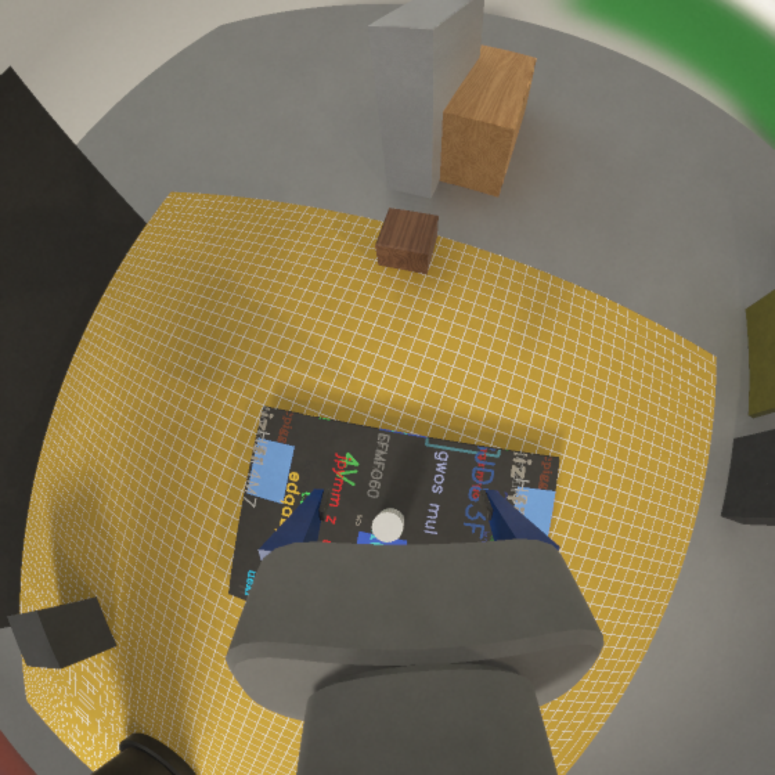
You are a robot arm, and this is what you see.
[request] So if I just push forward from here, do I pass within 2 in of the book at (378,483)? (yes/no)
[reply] Yes
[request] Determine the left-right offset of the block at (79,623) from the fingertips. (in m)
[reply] Left: 0.259 m
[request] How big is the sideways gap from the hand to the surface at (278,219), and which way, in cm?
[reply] Left: 10.0 cm
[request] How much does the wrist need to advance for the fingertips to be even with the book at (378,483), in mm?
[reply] 41 mm
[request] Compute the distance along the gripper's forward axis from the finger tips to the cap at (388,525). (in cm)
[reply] 0.9 cm
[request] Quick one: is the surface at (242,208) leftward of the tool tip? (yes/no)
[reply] Yes
